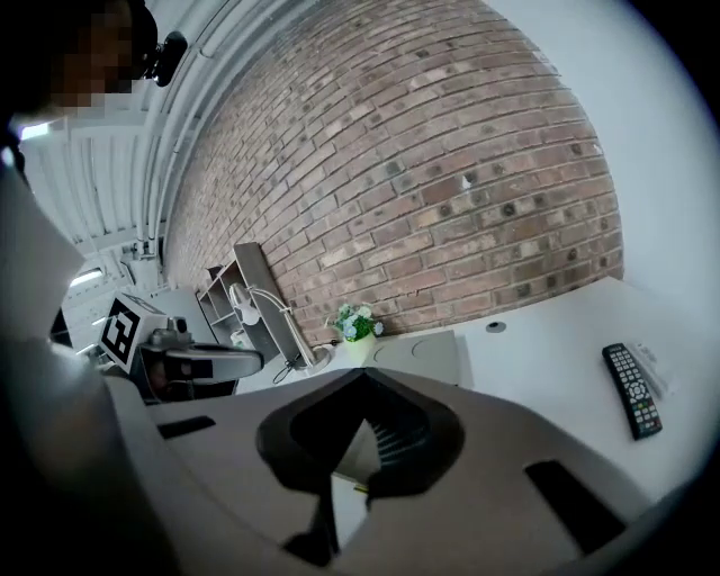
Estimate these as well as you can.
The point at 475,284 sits 46.0 centimetres from the camera.
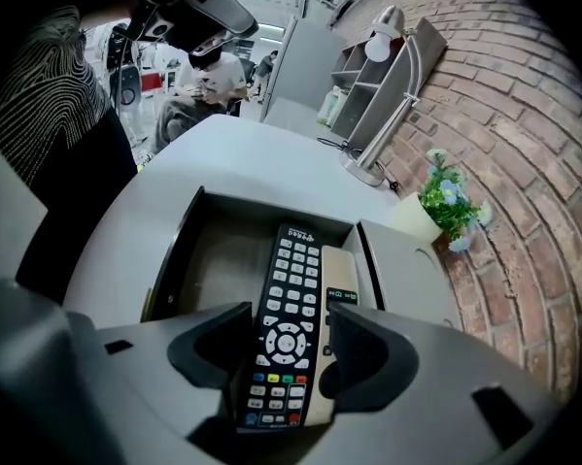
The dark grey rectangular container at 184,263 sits 10.8 centimetres from the camera.
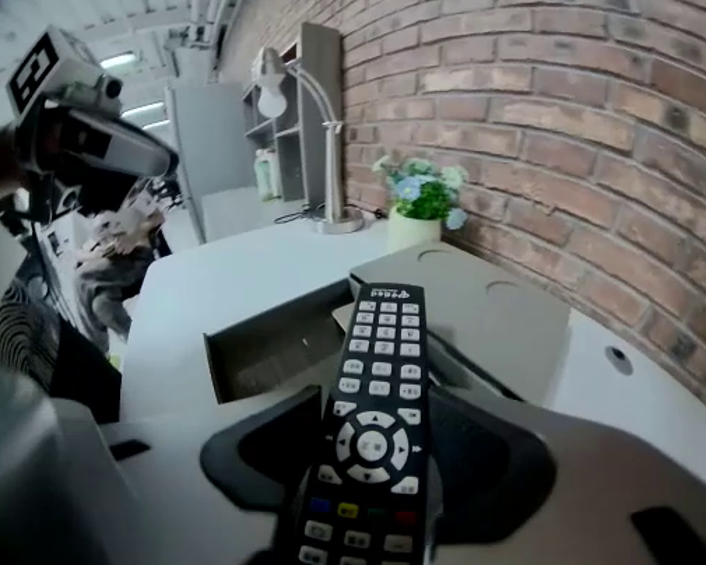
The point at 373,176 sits 57.8 centimetres from the camera.
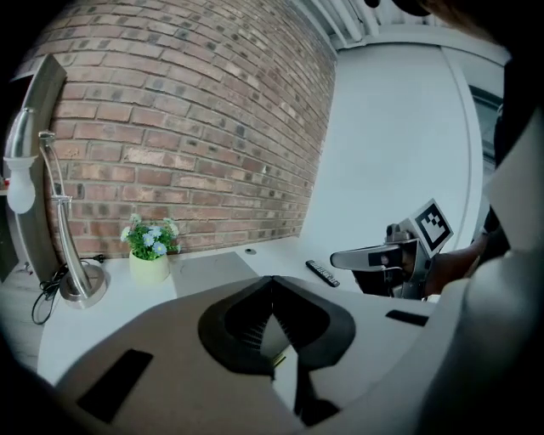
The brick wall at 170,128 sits 29.6 centimetres from the camera.
